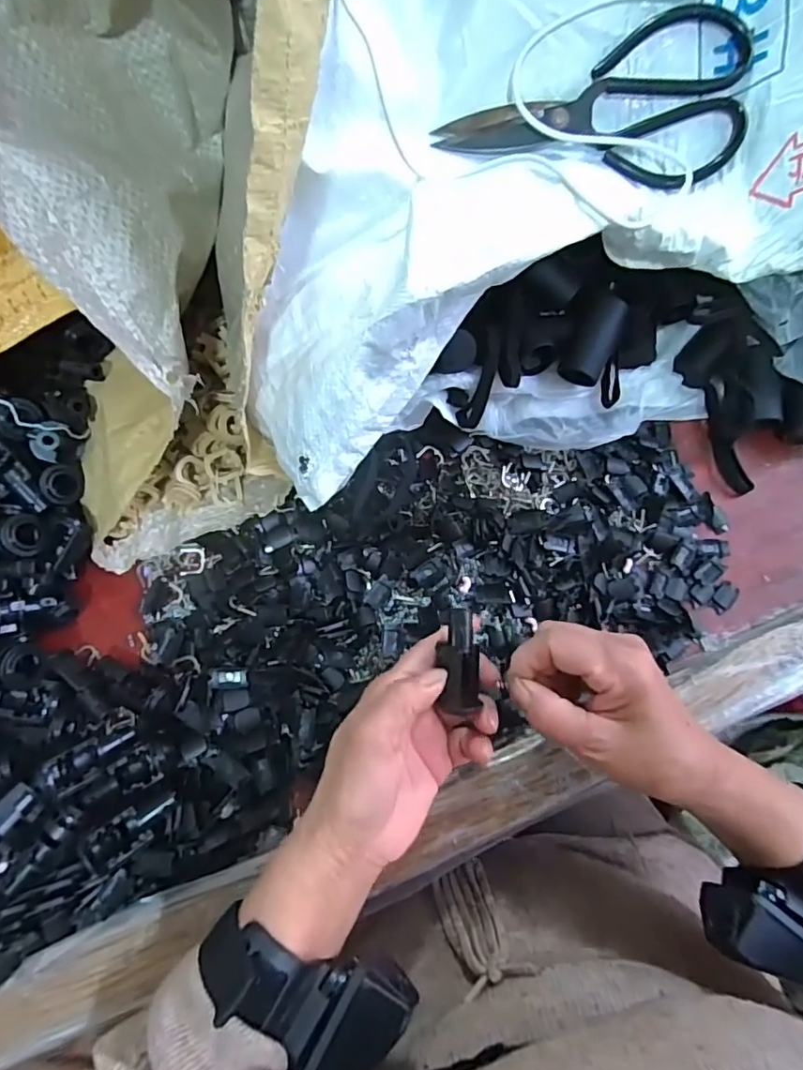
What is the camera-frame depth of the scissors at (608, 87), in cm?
37.4
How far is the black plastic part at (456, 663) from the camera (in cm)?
29.4
